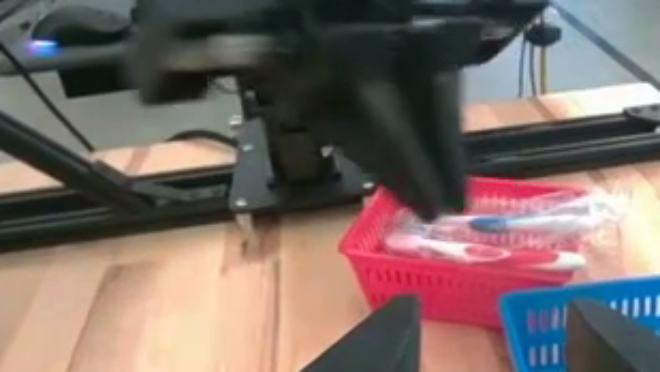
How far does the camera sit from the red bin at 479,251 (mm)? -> 438 millimetres
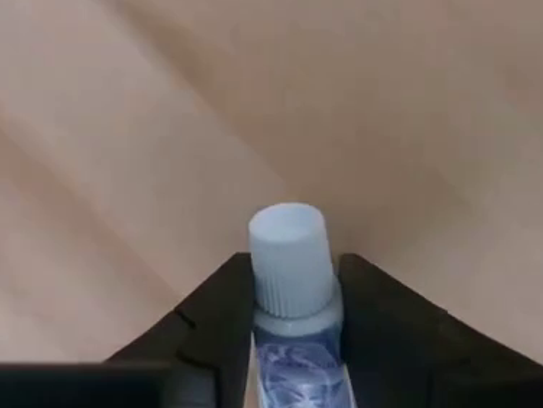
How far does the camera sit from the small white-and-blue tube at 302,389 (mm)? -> 102 millimetres
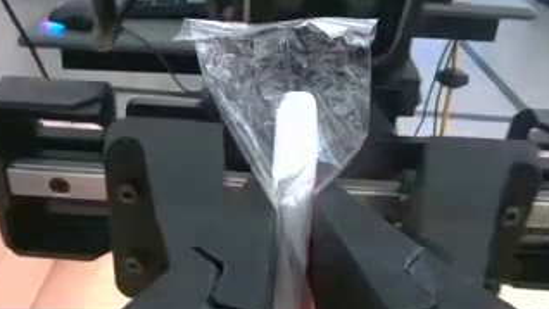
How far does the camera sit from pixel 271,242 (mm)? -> 80 millimetres
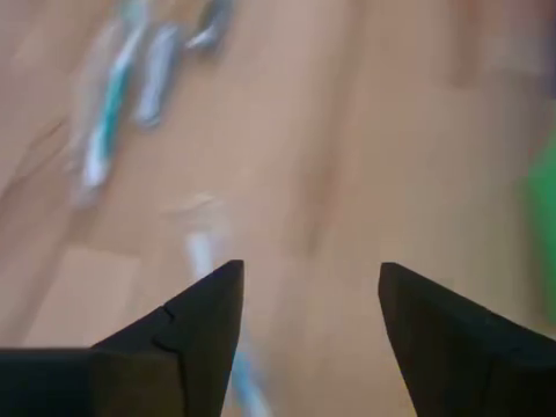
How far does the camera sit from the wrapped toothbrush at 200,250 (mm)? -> 204 millimetres
